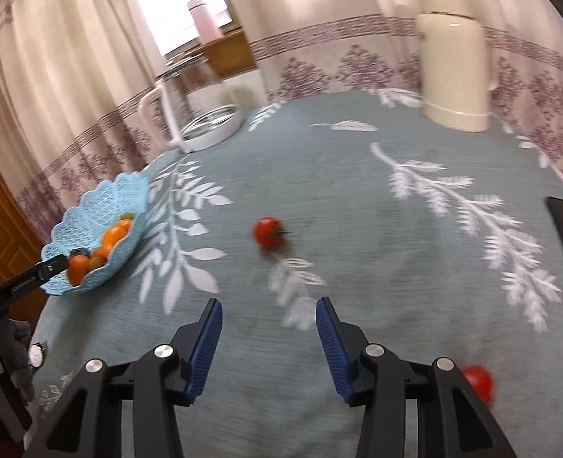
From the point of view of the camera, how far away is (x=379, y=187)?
228mm

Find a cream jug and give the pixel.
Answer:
(455, 69)

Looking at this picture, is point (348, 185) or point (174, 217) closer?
point (348, 185)

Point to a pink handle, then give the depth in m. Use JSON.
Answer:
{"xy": [146, 115], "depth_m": 0.376}

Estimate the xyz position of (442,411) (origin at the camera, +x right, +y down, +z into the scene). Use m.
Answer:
(0.046, 0.049, 0.043)

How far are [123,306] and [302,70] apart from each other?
1.948 ft

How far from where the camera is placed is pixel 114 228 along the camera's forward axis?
23.4 cm

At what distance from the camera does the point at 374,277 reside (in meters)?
0.164

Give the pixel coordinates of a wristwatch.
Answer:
(36, 355)

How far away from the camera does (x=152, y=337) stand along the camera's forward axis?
0.560 ft

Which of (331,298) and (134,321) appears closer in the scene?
(331,298)

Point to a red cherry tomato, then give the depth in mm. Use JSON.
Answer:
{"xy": [268, 232], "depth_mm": 202}

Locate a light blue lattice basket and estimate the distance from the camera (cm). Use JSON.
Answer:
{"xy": [84, 213], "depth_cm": 31.4}

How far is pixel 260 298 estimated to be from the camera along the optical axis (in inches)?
7.01

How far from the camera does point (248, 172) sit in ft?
1.051

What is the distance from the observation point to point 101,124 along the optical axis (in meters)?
0.601

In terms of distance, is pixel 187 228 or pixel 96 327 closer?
pixel 96 327

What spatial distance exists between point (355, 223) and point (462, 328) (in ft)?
0.407

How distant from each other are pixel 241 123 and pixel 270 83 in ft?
0.440

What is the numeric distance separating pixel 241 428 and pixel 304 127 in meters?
0.397

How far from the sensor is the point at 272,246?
8.28 inches

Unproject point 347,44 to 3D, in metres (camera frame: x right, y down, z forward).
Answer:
(0.157, -0.425, 0.435)
